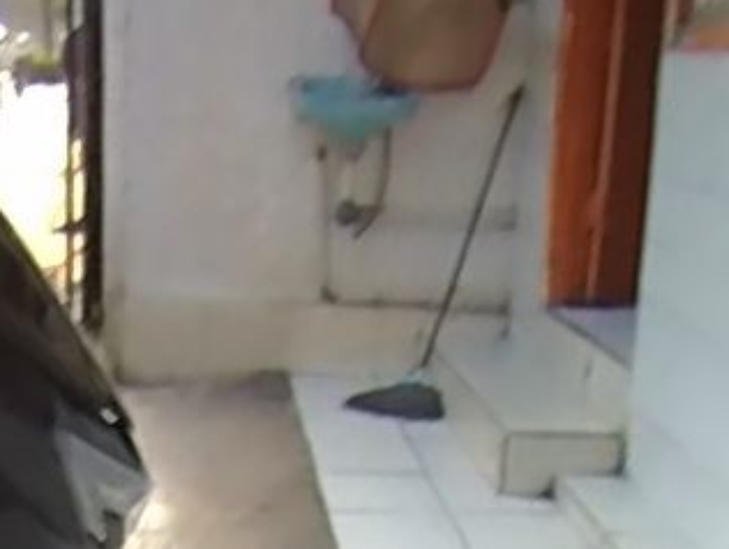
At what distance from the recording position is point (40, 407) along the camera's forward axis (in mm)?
1528

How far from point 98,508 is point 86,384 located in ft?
0.54

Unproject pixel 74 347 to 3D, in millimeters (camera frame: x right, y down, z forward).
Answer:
(-384, 96, 1702)

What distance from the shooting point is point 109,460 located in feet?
5.23

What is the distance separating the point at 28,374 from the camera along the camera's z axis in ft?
5.05

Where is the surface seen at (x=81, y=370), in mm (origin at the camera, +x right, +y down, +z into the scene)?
(-367, 124, 1669)

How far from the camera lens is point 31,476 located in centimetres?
148.6

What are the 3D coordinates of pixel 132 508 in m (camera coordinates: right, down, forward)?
(-0.309, 0.312, 1.710)

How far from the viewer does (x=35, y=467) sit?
4.913 feet

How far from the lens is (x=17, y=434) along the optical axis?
1.50 meters

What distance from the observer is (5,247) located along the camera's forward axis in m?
1.63

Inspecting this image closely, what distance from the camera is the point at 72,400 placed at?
5.190 feet

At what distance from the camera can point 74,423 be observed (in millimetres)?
1550
